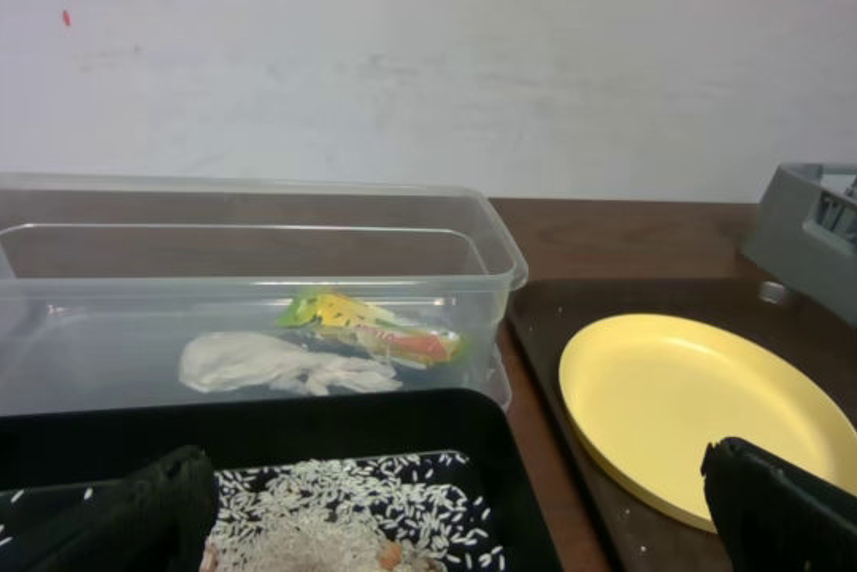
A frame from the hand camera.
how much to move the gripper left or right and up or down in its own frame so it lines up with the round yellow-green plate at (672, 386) right by 15.2 centimetres, down by 15.0 centimetres
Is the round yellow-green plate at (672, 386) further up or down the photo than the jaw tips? up
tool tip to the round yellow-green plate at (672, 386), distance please 30.8 centimetres
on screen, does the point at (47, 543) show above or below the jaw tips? below
